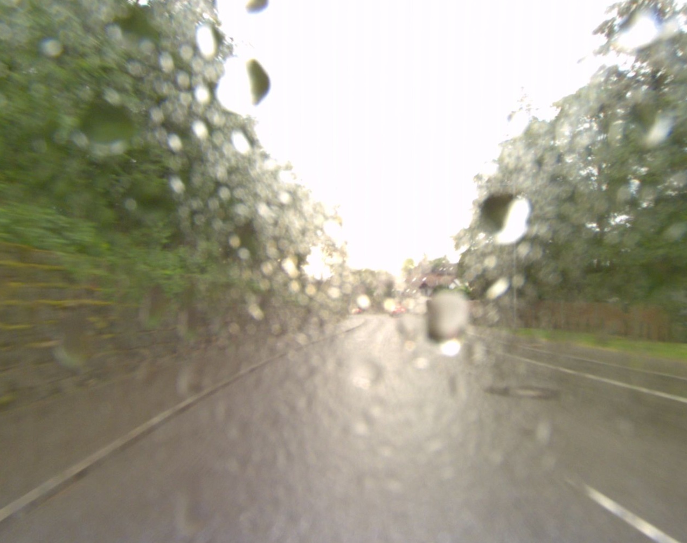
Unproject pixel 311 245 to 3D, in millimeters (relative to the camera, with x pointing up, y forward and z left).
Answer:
(2952, 61004, 4121)

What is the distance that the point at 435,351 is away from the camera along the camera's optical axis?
67.6 feet

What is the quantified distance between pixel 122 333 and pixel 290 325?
17.2 metres

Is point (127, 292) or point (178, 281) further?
point (178, 281)

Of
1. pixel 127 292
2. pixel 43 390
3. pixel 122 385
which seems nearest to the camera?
pixel 43 390

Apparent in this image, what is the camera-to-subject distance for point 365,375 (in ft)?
42.7

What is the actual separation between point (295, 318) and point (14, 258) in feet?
69.2

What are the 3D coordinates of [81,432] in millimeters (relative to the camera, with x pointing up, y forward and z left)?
(-2162, 6249, 3531)

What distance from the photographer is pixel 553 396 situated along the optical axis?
9691 mm

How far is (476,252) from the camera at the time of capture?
39.2 m

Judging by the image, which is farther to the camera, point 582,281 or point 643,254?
point 582,281

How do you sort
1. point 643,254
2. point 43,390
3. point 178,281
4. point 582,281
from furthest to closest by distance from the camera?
point 582,281
point 643,254
point 178,281
point 43,390

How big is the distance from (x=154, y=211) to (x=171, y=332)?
13067 mm

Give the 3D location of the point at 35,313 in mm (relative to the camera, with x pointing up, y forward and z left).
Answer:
(-740, 8210, 5331)

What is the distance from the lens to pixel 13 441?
578 cm

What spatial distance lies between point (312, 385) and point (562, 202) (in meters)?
29.8

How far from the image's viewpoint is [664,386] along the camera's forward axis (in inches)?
421

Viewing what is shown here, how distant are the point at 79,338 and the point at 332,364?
8415 millimetres

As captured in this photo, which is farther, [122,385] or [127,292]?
[127,292]

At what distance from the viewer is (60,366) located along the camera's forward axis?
846 cm

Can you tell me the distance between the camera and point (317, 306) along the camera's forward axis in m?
37.4

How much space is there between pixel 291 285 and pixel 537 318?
17.0 meters

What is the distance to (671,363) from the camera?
1383 centimetres
